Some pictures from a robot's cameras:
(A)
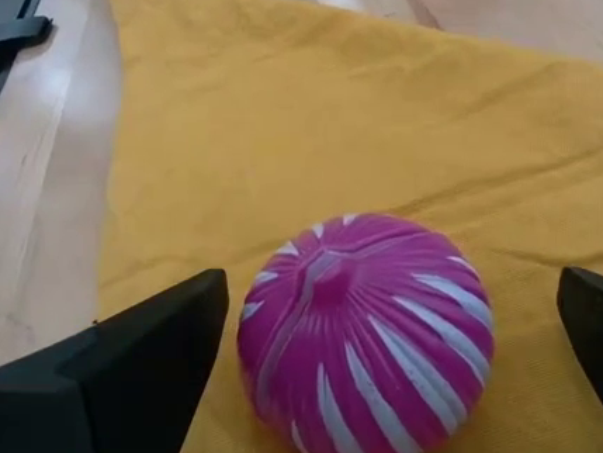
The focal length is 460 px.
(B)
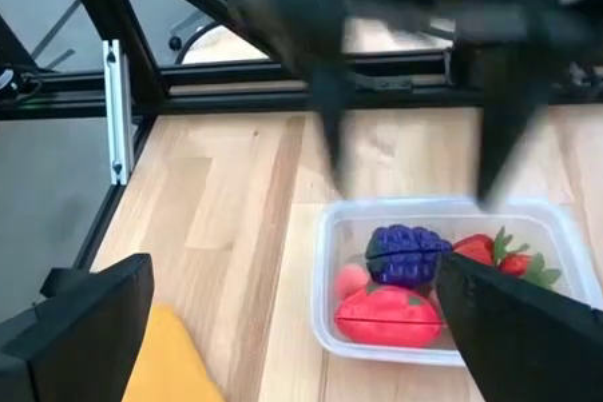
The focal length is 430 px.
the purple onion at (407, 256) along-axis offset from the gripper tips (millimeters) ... 176
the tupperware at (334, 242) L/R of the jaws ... right
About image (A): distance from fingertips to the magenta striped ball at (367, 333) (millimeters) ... 26
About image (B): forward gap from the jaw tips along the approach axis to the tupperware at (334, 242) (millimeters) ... 206
